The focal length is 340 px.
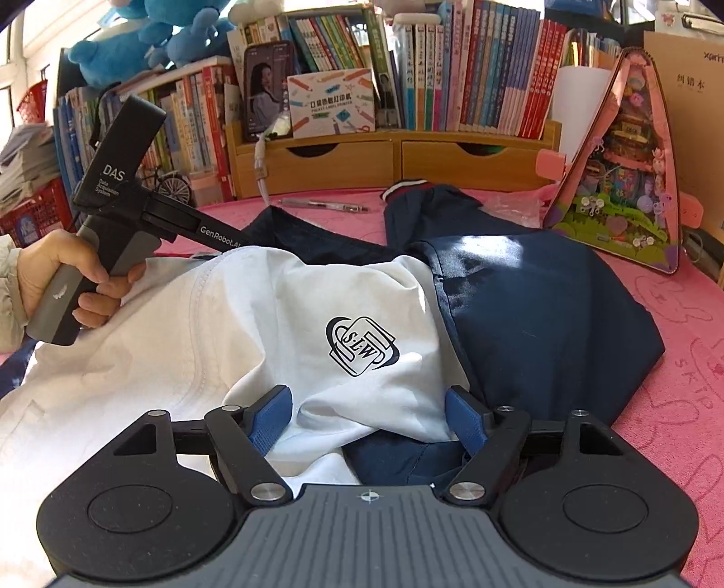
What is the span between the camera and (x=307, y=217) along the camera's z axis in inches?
16.05

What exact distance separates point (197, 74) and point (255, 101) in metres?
0.117

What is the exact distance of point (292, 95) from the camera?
0.384 m

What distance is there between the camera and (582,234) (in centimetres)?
32.7

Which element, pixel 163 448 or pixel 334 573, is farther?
pixel 163 448

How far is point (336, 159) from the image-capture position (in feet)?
1.449

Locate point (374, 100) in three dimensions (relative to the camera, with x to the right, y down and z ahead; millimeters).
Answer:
(6, -292, 401)

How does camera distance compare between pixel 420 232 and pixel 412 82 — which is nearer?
pixel 420 232

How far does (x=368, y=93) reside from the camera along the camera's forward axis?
15.29 inches

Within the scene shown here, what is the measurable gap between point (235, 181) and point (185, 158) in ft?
0.395

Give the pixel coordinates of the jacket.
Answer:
(520, 307)

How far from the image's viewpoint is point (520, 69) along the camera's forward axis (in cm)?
37.9

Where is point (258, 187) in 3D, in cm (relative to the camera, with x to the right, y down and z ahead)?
(-16.5, -18.6, 46.1)

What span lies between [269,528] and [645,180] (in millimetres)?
417

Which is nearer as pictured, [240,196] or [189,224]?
[189,224]

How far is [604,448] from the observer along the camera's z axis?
2.70 inches

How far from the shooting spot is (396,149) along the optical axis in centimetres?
43.4

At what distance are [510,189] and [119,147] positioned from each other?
18.85 inches
